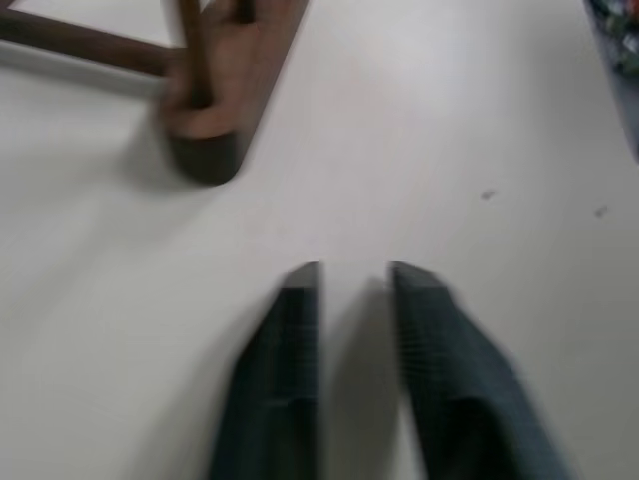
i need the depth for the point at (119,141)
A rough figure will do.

The depth of the point at (119,141) is 12 centimeters.

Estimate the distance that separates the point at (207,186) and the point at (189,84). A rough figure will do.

Between the point at (207,186) and the point at (189,84), the distance is 3 centimeters.

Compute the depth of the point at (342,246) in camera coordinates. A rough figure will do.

Looking through the camera, the point at (342,246) is about 11 centimeters away.

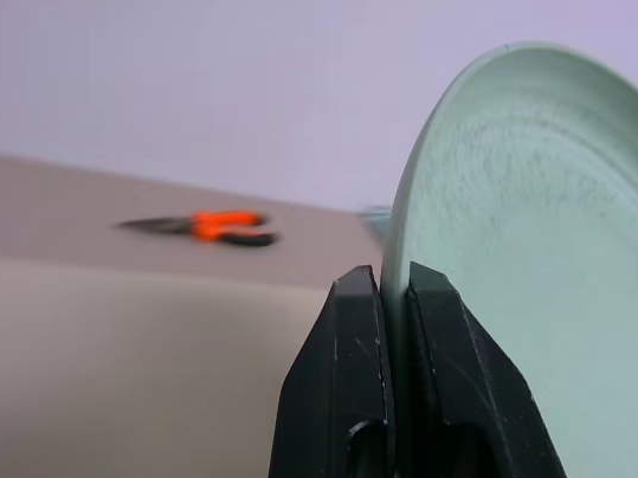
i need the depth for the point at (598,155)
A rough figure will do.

The depth of the point at (598,155) is 17 centimeters.

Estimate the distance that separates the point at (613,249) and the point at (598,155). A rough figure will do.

Between the point at (613,249) and the point at (598,155), the distance is 4 centimeters.

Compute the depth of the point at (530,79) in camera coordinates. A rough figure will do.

Looking through the camera, the point at (530,79) is about 15 centimeters away.

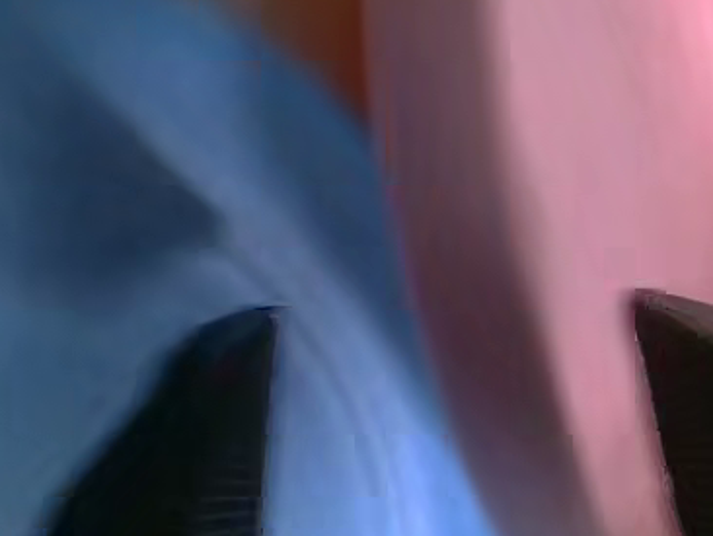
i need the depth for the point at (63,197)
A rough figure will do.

The depth of the point at (63,197) is 10 centimeters.

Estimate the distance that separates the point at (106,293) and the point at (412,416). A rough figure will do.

Between the point at (106,293) and the point at (412,416), the distance is 7 centimeters.

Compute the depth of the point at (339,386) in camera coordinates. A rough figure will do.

Looking through the camera, the point at (339,386) is about 13 centimeters away.

